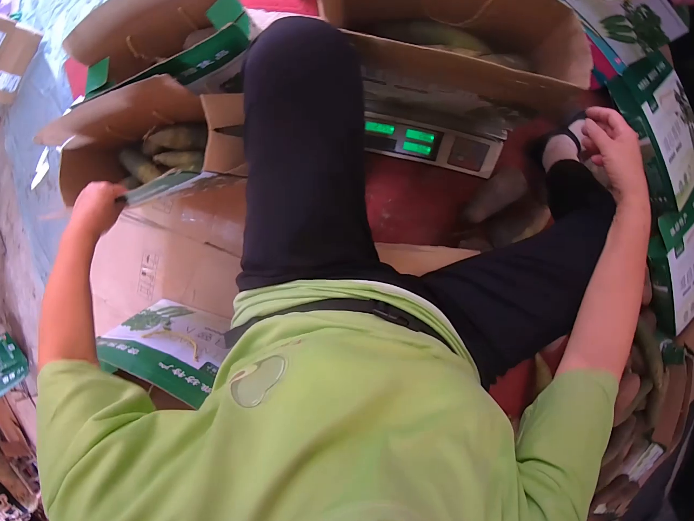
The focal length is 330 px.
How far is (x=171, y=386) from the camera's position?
451mm

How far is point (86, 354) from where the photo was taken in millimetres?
263

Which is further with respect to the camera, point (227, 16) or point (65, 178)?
point (65, 178)

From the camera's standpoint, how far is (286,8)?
2.099 ft

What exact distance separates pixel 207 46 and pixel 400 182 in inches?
18.73

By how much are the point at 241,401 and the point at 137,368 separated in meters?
0.362

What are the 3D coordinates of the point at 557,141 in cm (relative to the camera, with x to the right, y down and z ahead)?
(43.9, -22.7, 54.0)

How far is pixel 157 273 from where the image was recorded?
2.543ft

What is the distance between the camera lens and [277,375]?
238 millimetres

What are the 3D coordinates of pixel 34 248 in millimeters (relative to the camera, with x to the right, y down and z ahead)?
(-1150, -38, 823)

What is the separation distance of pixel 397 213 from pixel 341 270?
14.50 inches

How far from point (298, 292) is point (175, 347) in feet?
1.116

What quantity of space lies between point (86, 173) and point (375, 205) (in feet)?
2.135

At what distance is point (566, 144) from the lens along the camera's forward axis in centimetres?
51.8

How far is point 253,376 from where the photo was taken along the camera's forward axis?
0.237m

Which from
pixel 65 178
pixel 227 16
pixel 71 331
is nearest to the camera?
pixel 71 331

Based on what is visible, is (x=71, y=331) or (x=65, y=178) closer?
(x=71, y=331)

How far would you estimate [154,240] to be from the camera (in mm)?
757

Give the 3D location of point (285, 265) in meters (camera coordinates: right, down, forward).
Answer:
(-0.071, 0.006, 0.382)

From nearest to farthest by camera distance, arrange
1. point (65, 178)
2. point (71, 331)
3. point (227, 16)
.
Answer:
point (71, 331) < point (227, 16) < point (65, 178)

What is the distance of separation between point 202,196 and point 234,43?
1.398 ft

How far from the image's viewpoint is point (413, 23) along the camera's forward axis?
459 millimetres
